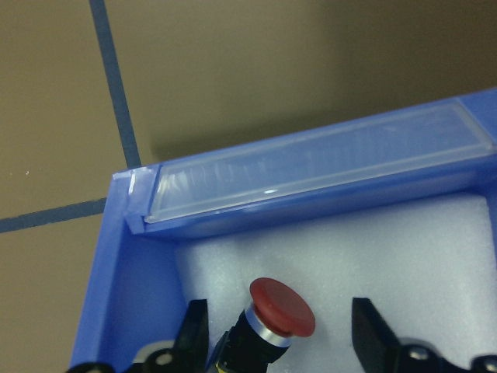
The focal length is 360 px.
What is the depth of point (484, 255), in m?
0.19
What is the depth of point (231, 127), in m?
0.23
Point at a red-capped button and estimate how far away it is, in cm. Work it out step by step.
Position in the image: (280, 307)
Edge pixels: (253, 281), (307, 336)
Apparent span = √((307 - 253)² + (336 - 281)²) = 77 px
Actual span ≈ 3.8 cm
Distance from the camera = focal length · actual span / apparent span = 360 · 3.8 / 77 = 17.8 cm
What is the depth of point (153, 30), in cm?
22.5
